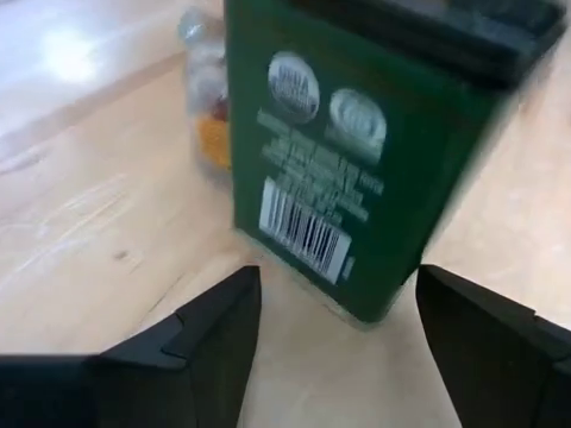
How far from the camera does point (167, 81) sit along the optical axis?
7.19 inches

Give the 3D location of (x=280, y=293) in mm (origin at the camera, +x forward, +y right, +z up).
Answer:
(113, -1, -23)

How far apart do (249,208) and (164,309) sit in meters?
0.037

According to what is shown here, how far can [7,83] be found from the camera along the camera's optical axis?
17.2 centimetres

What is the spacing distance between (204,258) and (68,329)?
0.040 meters

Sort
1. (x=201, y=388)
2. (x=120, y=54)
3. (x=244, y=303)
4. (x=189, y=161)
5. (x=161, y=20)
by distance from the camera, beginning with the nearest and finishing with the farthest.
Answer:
(x=201, y=388), (x=244, y=303), (x=189, y=161), (x=120, y=54), (x=161, y=20)

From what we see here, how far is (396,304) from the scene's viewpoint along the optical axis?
11.3 centimetres

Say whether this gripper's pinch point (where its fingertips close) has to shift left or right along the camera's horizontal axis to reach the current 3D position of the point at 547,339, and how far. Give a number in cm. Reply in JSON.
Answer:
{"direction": "right", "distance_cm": 3.1}

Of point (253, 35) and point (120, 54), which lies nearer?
point (253, 35)

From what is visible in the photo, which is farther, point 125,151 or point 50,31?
point 50,31

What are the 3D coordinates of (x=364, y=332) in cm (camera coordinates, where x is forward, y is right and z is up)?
(10.7, 2.2, -3.3)

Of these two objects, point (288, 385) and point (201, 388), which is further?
point (288, 385)

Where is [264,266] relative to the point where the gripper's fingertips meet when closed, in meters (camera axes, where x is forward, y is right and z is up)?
(0.010, -0.019, 0.004)

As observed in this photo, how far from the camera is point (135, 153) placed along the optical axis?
148mm

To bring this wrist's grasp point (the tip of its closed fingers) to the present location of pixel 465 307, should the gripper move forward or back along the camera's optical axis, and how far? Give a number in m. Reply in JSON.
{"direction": "back", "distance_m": 0.032}

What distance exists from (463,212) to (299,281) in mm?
70

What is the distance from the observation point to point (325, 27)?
0.061 meters

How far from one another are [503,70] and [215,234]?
0.095 m

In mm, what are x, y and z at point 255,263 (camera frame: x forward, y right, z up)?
(119, -9, -15)

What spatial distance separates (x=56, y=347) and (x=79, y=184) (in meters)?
0.059

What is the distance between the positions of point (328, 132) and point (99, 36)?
0.190m

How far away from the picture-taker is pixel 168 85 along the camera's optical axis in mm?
181

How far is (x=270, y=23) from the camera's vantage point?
0.218ft

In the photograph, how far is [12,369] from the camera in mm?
35

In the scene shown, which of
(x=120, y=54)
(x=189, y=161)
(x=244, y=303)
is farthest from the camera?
(x=120, y=54)

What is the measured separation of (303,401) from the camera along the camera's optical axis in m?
0.094

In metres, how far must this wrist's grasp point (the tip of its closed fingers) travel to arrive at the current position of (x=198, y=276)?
0.039
